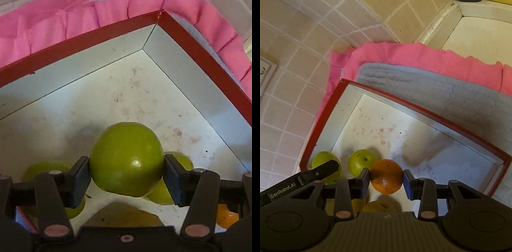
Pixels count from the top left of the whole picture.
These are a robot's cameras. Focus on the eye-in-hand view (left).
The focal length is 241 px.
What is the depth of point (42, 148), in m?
0.198
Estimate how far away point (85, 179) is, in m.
0.123
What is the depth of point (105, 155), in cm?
13.0
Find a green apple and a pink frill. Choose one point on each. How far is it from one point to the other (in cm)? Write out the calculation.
Green apple: at (127, 158), depth ≈ 12.6 cm
Pink frill: at (48, 19), depth ≈ 23.6 cm
Offset across the image ≈ 14.4 cm
Depth offset = 23.6 - 12.6 = 11.0 cm
Total distance = √(offset across the image² + depth offset²) = √(14.4² + 11.0²) = 18.1 cm
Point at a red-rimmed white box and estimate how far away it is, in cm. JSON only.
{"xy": [193, 45], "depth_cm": 24.4}
